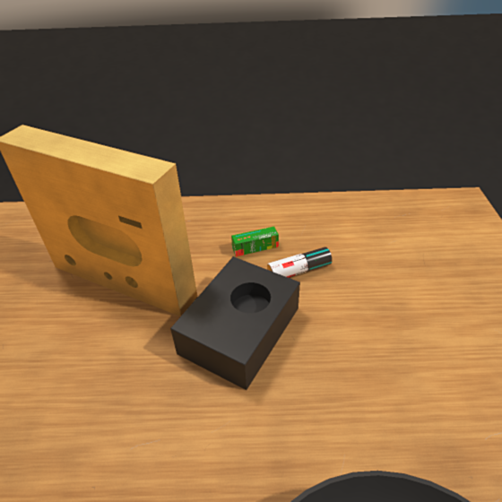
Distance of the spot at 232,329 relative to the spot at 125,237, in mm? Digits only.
139
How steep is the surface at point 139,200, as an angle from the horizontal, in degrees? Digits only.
90
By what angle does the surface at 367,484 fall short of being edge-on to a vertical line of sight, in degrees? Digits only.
25
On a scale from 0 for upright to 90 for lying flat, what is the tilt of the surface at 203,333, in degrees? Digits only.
90
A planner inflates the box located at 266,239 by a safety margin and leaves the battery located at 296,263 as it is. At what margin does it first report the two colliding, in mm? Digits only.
34
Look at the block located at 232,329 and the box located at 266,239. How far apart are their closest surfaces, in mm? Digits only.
40
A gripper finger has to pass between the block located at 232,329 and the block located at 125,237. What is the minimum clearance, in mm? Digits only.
23
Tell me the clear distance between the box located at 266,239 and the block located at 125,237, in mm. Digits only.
71
